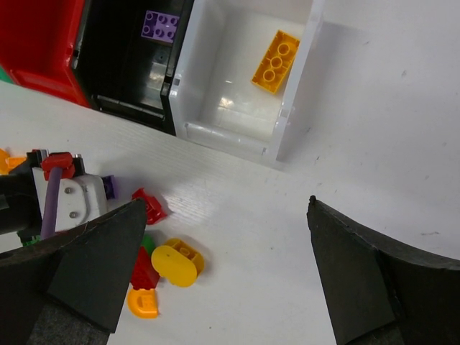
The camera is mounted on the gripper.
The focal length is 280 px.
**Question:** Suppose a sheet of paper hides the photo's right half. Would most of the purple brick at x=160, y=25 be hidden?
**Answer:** no

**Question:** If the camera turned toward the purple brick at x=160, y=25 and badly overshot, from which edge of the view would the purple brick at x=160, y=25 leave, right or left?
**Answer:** right

